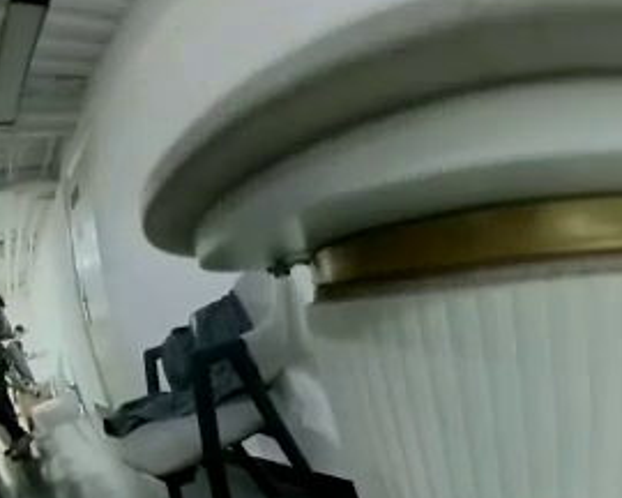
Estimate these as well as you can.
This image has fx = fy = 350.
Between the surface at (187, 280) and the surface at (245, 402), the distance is 68.1 cm.
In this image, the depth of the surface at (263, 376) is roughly 78.6 cm.
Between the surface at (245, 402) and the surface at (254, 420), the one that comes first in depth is the surface at (254, 420).
